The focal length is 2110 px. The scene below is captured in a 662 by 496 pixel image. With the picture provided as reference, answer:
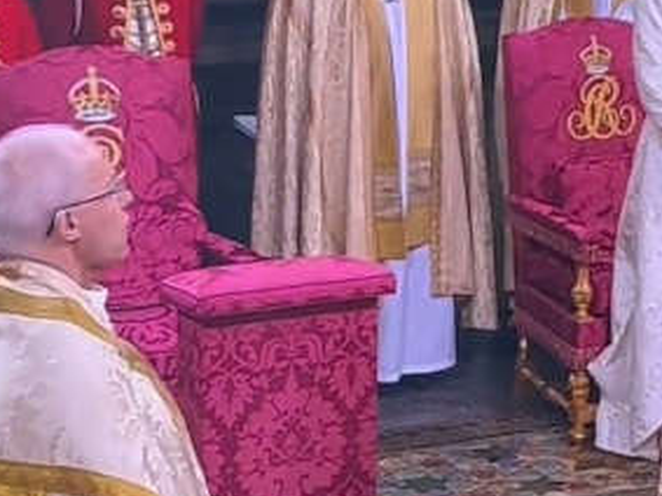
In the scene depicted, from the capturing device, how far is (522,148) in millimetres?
7221

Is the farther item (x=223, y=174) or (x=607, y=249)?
(x=223, y=174)

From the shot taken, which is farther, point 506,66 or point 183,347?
point 506,66

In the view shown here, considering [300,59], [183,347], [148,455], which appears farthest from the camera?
[300,59]

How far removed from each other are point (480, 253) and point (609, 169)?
2.42 feet

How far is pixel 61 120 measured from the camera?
20.6 ft

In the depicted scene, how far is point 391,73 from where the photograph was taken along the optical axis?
7.62 m

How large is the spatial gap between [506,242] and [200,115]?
1318 millimetres

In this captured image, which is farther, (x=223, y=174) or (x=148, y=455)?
(x=223, y=174)

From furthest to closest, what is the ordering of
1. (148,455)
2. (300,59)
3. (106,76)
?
1. (300,59)
2. (106,76)
3. (148,455)

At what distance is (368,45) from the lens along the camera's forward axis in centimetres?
756

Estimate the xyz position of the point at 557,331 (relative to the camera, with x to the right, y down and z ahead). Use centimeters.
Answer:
(77, 28, 713)

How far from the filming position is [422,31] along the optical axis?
7629 millimetres

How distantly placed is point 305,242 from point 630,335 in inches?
52.6

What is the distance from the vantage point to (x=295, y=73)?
750 centimetres

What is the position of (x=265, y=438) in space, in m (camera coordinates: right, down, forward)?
(-0.16, 0.47, 5.27)

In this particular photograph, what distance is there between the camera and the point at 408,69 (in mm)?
7640

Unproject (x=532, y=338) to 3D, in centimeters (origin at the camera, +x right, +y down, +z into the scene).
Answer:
(71, 32, 742)

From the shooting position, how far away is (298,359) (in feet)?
17.3

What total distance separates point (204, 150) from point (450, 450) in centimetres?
211

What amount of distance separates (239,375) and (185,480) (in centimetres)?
166

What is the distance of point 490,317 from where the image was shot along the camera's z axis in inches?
308

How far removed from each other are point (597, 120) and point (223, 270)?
7.38 ft
